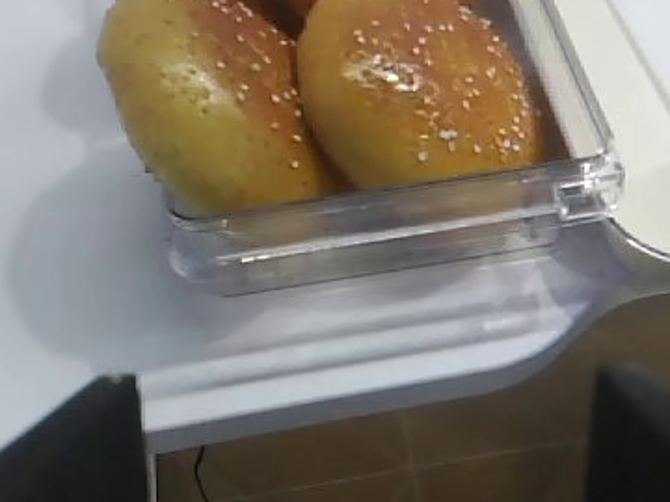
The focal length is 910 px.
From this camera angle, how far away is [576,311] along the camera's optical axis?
0.30m

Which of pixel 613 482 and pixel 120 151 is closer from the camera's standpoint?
pixel 613 482

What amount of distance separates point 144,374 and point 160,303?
0.03m

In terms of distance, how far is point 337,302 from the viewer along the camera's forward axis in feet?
0.99

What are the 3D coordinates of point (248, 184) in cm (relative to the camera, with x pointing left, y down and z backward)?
(2.4, -1.8, -25.4)

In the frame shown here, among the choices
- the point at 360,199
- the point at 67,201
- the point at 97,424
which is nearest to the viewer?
the point at 97,424

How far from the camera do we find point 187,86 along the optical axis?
9.93 inches

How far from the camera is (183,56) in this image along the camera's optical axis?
0.26 m

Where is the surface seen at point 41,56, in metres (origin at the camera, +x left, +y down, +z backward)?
(0.118, -0.078, -0.373)

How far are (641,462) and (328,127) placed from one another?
0.18 meters

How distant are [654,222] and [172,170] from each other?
0.16 m

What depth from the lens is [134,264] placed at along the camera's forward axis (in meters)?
0.31

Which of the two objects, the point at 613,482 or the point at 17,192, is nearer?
the point at 613,482

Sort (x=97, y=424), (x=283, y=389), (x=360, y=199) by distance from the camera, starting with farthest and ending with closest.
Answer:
(x=283, y=389)
(x=360, y=199)
(x=97, y=424)

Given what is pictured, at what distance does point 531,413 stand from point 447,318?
38.07 inches

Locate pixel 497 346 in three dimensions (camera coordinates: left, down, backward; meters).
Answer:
(-0.052, 0.031, -0.291)

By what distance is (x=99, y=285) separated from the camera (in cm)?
30.9

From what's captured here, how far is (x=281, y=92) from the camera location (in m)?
0.27

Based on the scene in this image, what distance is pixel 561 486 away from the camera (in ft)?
3.81

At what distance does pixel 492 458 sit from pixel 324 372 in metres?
0.95

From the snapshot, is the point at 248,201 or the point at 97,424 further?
the point at 248,201

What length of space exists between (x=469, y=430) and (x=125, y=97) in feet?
3.34

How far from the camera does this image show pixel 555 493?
115.6 centimetres
